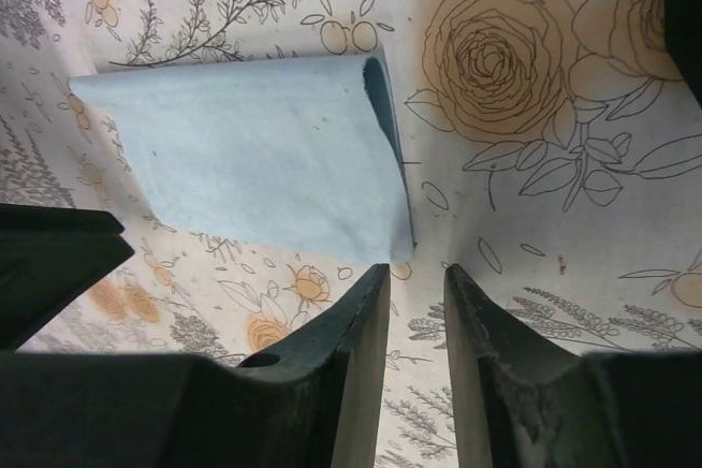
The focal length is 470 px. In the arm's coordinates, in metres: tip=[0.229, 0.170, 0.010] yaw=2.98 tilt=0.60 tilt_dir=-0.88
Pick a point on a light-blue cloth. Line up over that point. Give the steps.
Light-blue cloth: at (261, 140)
Where the gripper would land: (426, 261)
Offset right in the image ≈ -0.061 m
Offset up in the image ≈ 0.035 m
Image right, in the arm's axes = (cos(yaw), sin(yaw)) = (cos(2.98), sin(2.98)) = (-0.987, 0.161)
Image up, in the arm's axes = (-sin(yaw), cos(yaw)) = (-0.161, -0.987)
Move = offset right × image right + offset up × image up = -0.061 × (-0.987, 0.161) + 0.035 × (-0.161, -0.987) = (0.055, -0.044) m
New position = tip + move = (0.229, 0.170) + (0.055, -0.044) = (0.284, 0.126) m
Length of the move = √(0.055² + (-0.044)²) = 0.070 m
Already lined up (within 0.02 m)? 0.070 ≥ 0.02, so no
